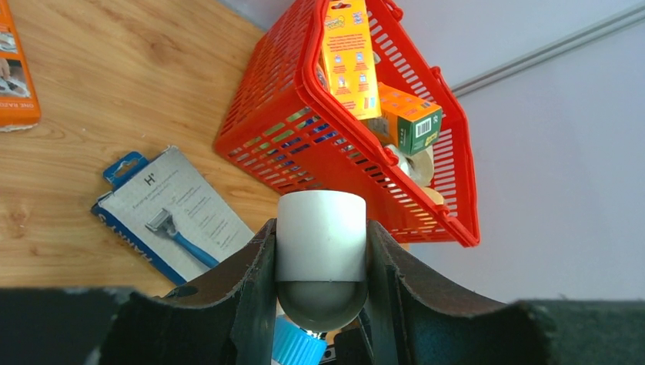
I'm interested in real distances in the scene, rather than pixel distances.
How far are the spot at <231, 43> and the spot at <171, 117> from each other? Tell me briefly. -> Estimated: 20.5 centimetres.
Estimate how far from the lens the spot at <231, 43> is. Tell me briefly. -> Estimated at 58.9 centimetres.
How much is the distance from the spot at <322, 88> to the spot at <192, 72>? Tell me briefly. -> Just about 28.2 centimetres.
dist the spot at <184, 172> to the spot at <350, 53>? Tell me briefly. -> Approximately 27.0 centimetres.
